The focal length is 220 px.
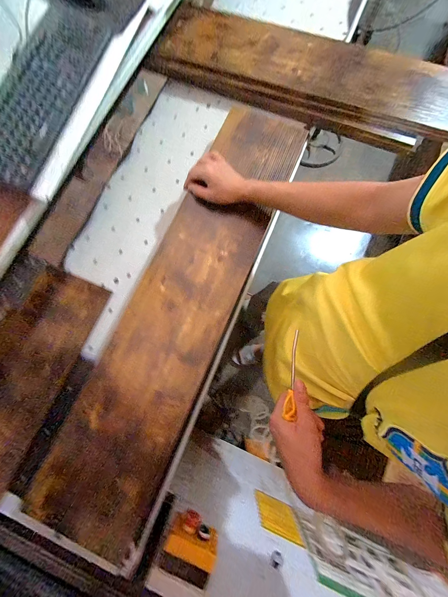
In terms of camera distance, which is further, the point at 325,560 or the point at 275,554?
the point at 325,560

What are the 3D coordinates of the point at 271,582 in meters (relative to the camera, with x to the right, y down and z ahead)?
(0.112, 0.670, 0.531)

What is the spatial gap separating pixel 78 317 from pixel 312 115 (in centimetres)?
83.5

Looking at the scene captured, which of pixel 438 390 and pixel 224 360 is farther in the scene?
pixel 224 360

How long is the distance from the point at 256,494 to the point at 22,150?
122.3cm

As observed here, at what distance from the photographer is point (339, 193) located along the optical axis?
1.322ft

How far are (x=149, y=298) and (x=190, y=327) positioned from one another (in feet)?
0.368

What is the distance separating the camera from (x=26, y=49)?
47.6cm

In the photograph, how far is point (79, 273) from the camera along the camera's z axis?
0.573m

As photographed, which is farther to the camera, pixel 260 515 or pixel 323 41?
pixel 260 515

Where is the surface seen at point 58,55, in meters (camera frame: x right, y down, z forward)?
(-0.352, -0.515, 0.477)

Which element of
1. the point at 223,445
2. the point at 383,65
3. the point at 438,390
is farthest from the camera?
the point at 223,445

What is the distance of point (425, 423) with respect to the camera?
0.206 meters

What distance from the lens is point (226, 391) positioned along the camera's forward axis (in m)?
1.349

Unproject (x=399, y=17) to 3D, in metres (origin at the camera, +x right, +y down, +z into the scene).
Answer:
(0.925, -1.484, 1.186)

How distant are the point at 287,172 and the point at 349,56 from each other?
41.5 cm

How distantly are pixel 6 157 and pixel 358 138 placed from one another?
0.855 m

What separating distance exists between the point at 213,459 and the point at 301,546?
408 mm

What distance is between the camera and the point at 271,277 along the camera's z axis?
1.523m

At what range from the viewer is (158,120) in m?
0.667

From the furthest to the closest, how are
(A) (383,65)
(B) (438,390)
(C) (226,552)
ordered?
1. (A) (383,65)
2. (C) (226,552)
3. (B) (438,390)

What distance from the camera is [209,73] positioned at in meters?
0.625

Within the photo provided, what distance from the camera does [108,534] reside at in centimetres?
45.1
